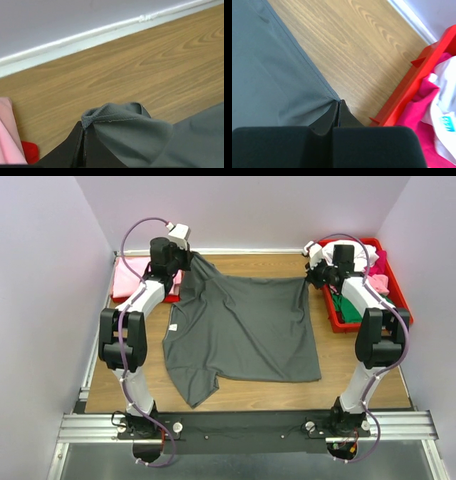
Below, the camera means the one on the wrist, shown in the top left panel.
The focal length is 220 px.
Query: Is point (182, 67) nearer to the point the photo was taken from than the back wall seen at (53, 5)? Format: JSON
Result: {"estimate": false}
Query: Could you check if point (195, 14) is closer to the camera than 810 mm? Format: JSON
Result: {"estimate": true}
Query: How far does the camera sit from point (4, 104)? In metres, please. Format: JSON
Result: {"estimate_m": 0.302}
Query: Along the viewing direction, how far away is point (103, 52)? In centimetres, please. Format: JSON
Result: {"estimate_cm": 39.6}
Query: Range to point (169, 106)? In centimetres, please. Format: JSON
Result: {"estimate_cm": 36.1}
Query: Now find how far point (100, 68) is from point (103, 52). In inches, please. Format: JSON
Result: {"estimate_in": 1.3}
